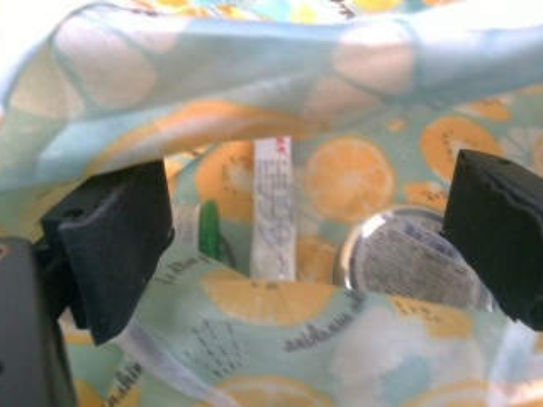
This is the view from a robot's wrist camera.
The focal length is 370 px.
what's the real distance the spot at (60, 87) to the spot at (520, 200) 98 mm
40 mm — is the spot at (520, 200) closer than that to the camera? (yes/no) no
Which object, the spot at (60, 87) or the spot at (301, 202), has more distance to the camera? the spot at (301, 202)
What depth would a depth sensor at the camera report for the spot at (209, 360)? 90 mm
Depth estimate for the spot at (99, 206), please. 75 mm
